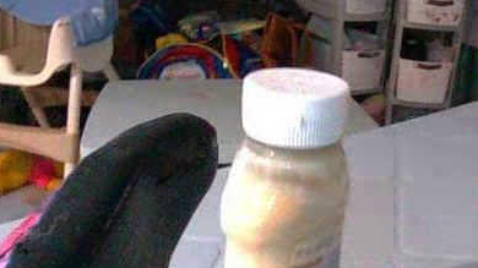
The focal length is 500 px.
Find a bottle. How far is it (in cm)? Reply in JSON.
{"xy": [282, 240], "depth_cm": 17.2}
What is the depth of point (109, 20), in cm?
144.0
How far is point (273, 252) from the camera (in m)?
0.17
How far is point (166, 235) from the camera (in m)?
0.08
